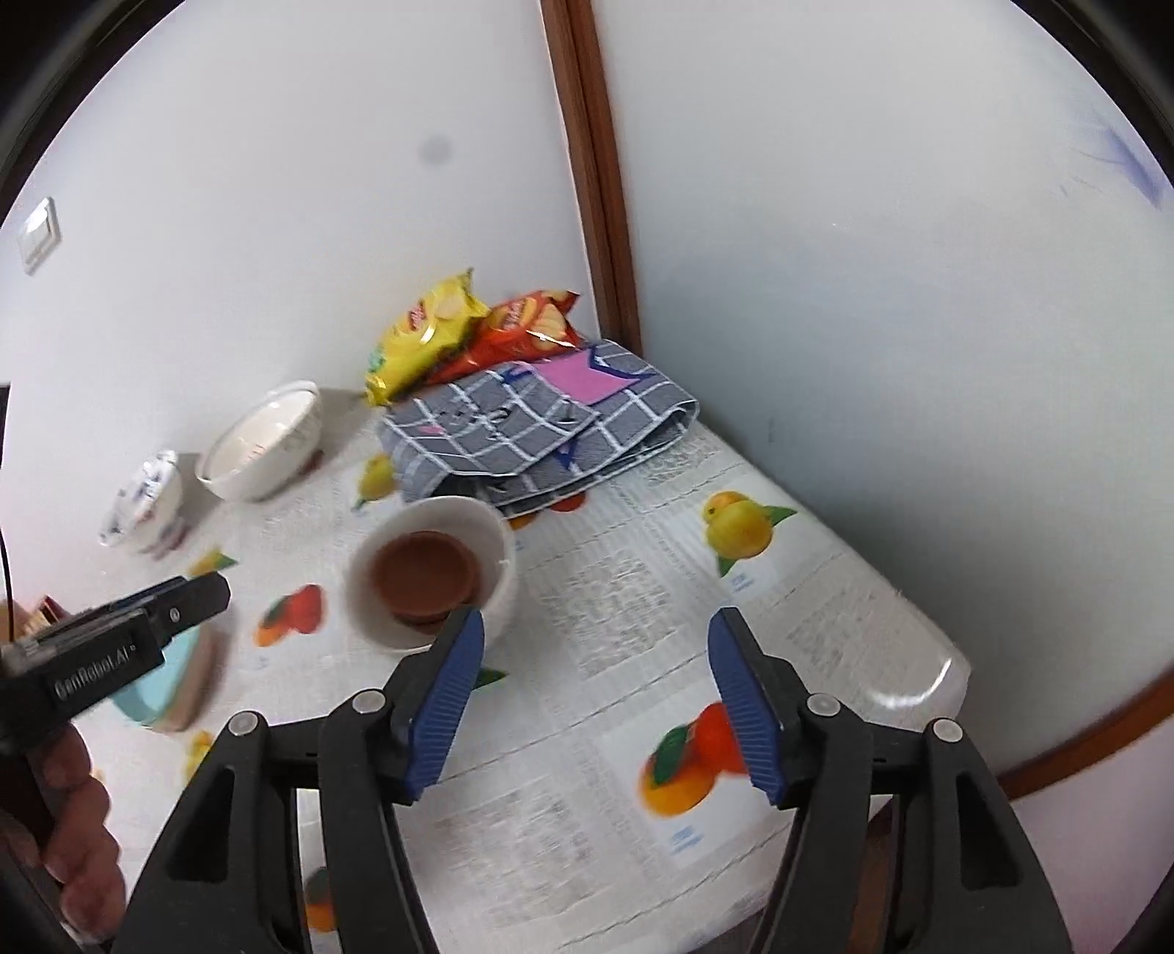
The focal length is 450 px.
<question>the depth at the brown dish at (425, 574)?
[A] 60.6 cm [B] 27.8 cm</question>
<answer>B</answer>
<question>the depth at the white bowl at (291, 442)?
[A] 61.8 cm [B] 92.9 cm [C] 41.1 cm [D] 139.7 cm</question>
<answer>C</answer>
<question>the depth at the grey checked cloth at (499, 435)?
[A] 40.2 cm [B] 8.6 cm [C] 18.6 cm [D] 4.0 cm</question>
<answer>A</answer>
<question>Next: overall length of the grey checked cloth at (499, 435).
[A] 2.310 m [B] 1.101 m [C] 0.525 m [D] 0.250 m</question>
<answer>D</answer>
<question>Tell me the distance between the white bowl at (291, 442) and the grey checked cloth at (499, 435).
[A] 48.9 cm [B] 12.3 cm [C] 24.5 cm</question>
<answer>C</answer>
